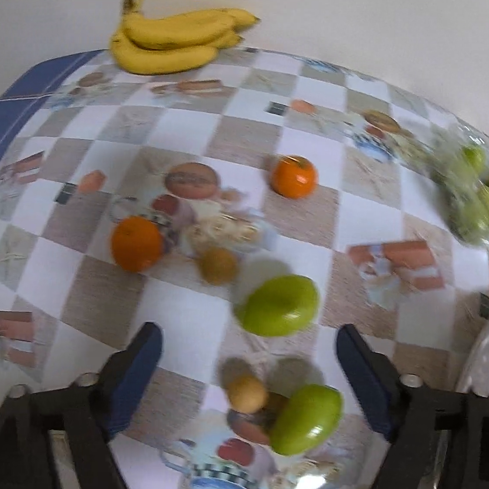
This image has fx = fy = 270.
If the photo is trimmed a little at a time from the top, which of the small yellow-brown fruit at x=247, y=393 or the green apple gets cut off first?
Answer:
The green apple.
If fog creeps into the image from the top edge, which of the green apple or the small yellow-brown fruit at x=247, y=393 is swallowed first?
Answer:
The green apple.
